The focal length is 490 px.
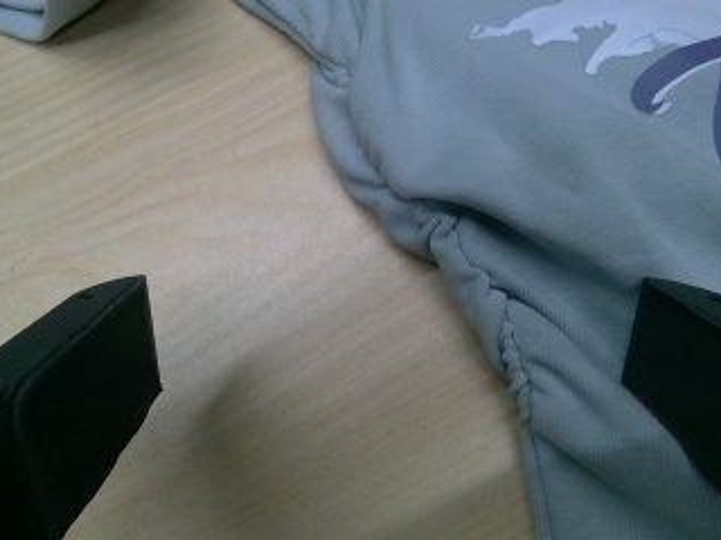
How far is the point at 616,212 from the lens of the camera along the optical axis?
0.09 m

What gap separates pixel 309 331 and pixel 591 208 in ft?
0.20

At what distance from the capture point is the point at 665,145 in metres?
0.09

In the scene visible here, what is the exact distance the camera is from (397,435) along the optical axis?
3.88 inches

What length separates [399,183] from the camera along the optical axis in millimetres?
97

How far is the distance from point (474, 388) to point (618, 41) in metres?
0.08

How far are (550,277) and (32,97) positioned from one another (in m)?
0.15

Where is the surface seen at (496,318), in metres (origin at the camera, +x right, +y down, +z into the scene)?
(0.025, 0.009, 0.090)

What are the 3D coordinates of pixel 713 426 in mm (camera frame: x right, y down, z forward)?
(51, 23, 72)

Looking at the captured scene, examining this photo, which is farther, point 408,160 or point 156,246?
point 156,246

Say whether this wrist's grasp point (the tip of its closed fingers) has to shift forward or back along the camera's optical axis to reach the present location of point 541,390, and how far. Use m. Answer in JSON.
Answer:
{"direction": "back", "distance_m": 0.029}

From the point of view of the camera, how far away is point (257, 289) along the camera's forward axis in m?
0.11

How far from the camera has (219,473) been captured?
9.9 cm

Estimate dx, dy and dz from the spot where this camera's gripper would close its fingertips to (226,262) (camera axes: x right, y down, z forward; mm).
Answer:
(-38, -9, 2)

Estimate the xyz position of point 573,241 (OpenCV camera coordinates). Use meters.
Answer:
(0.039, -0.005, 0.090)

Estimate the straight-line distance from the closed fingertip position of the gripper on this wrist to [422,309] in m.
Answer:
0.01

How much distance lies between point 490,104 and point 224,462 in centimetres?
9.2

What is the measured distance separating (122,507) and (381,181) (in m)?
0.09

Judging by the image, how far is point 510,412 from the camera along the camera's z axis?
91 mm

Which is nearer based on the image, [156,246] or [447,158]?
[447,158]

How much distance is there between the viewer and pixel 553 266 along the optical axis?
93 mm

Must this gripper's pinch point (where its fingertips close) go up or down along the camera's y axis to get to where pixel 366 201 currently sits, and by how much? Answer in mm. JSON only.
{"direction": "up", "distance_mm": 23}

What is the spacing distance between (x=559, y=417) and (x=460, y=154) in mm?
52

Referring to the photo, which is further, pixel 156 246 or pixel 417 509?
pixel 156 246

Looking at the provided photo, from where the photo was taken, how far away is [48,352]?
0.204ft
